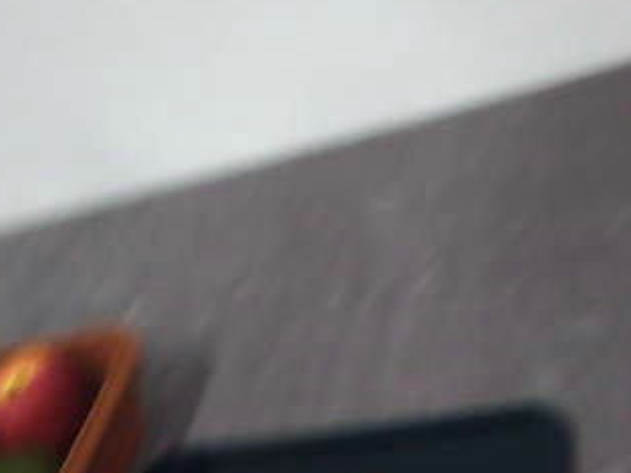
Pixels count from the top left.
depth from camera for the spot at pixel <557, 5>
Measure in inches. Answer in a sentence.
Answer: The z-distance from the camera to the spot at pixel <557, 5> is 28.0 inches.
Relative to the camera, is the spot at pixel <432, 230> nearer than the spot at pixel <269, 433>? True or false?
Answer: false
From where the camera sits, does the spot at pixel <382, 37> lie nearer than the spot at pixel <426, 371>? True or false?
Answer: false
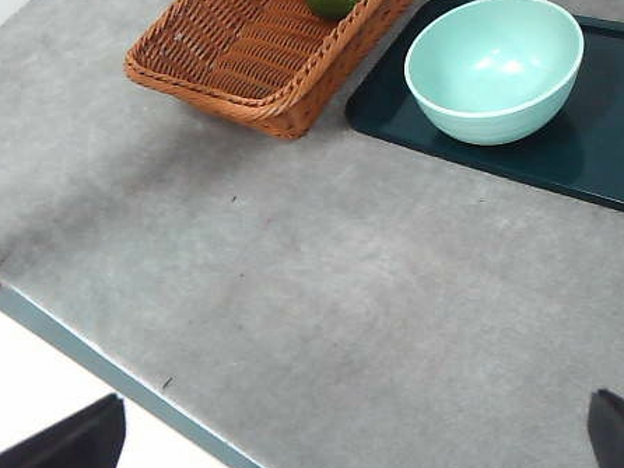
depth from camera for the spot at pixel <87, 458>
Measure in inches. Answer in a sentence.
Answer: The z-distance from the camera to the spot at pixel <87, 458> is 4.3 inches.
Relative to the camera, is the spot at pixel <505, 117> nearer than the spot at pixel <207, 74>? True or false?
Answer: true
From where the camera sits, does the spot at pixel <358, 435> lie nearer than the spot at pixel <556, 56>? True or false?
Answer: true
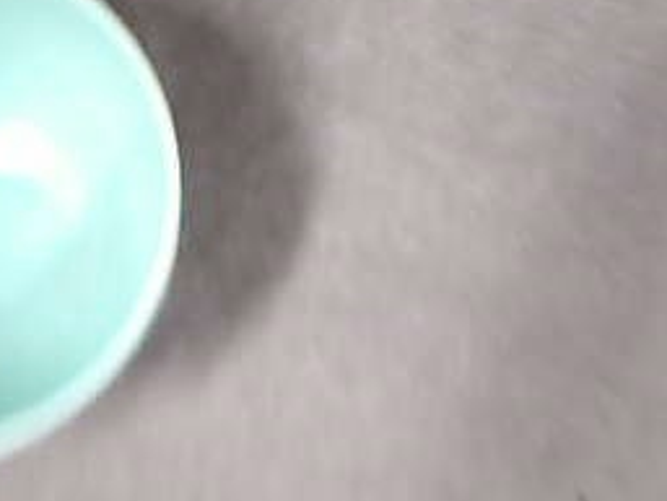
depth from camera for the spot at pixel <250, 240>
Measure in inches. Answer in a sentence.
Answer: The z-distance from the camera to the spot at pixel <250, 240> is 12.0 inches.
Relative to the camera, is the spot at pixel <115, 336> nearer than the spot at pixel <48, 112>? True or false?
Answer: true
